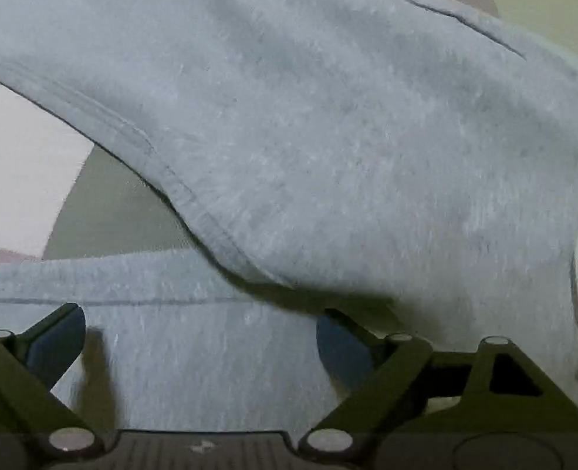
- nearer item, the surface at (x=552, y=30) vs the surface at (x=80, y=126): the surface at (x=80, y=126)
- Euclidean distance the sweatpants located at (x=334, y=114) to the surface at (x=552, y=30): 0.275 metres
- measured depth of the surface at (x=512, y=112): 0.235 metres
- measured distance the surface at (x=95, y=90) to the surface at (x=512, y=112): 0.246 metres
